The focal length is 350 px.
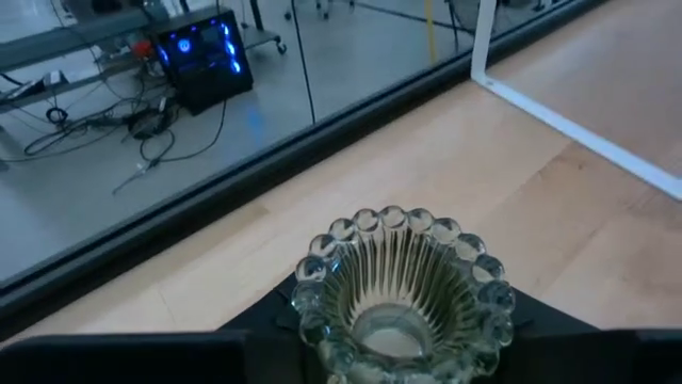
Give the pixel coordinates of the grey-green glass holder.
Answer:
[396,280]

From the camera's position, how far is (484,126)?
0.852 feet

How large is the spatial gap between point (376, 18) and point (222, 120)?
1.787 metres

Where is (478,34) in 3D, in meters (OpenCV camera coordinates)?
(0.112, -0.133, 0.284)

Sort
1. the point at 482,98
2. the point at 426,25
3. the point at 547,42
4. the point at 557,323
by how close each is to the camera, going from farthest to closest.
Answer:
the point at 426,25
the point at 547,42
the point at 482,98
the point at 557,323

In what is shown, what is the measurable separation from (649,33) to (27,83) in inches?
110.58

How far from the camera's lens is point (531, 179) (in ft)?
0.701

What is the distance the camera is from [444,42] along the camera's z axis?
248.0 cm

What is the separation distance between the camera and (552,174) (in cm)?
21.6

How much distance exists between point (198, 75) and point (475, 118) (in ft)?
7.003

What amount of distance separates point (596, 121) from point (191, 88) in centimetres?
218.9

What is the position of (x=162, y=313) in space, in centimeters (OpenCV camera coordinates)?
(-9.2, 6.0, 17.4)

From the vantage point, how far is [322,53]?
8.438 ft

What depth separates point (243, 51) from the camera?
216.2 centimetres

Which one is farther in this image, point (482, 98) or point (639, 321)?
point (482, 98)

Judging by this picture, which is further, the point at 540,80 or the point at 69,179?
the point at 69,179

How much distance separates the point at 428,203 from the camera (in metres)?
0.208

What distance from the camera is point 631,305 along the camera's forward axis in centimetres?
15.1
